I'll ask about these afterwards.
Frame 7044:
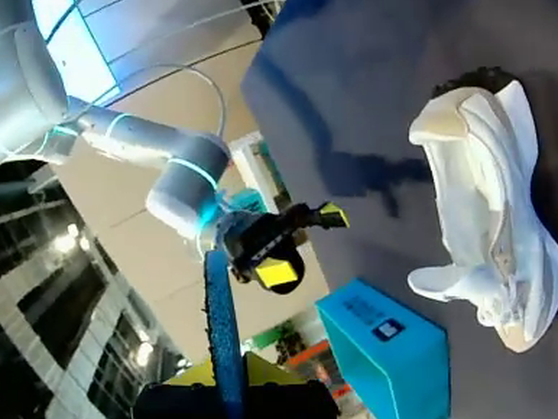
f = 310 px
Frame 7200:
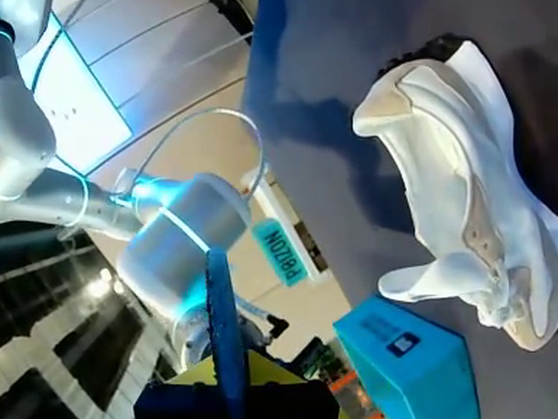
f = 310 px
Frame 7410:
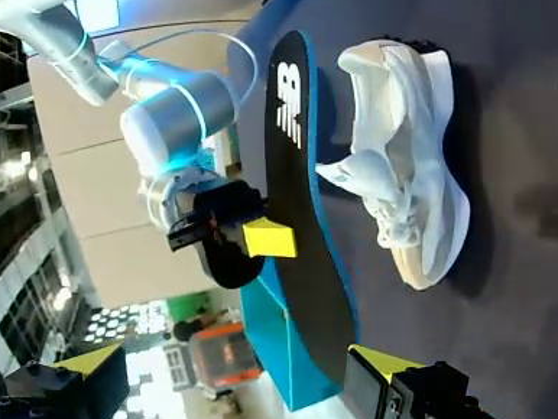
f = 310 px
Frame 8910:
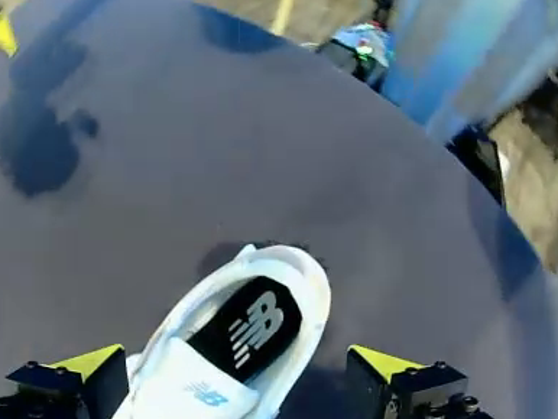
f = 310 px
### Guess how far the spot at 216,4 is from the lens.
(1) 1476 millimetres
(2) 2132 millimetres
(1) 1476 millimetres

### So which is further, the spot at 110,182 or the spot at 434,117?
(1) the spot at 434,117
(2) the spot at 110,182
(1) the spot at 434,117

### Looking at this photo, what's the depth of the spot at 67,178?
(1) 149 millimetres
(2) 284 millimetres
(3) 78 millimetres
(2) 284 millimetres

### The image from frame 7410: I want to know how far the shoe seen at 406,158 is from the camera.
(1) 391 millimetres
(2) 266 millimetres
(2) 266 millimetres

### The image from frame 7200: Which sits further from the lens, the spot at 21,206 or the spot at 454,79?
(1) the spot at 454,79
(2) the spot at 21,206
(2) the spot at 21,206

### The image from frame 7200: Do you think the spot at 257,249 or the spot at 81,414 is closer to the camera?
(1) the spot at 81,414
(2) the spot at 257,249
(2) the spot at 257,249

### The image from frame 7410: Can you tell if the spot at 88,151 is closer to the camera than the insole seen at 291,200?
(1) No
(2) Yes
(1) No

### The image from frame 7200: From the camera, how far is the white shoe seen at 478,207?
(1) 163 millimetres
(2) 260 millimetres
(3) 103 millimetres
(1) 163 millimetres

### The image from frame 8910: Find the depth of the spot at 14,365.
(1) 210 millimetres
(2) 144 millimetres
(1) 210 millimetres

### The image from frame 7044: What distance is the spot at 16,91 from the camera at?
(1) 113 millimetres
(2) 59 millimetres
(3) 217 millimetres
(3) 217 millimetres

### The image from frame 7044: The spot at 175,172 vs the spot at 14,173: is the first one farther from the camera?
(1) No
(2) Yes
(1) No

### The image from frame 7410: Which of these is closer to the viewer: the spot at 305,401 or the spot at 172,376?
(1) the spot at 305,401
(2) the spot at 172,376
(1) the spot at 305,401

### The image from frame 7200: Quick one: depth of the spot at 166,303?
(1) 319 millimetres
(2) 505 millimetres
(1) 319 millimetres

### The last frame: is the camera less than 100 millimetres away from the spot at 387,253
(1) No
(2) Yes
(1) No

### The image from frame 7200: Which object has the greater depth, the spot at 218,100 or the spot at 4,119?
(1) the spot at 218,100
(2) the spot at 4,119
(1) the spot at 218,100

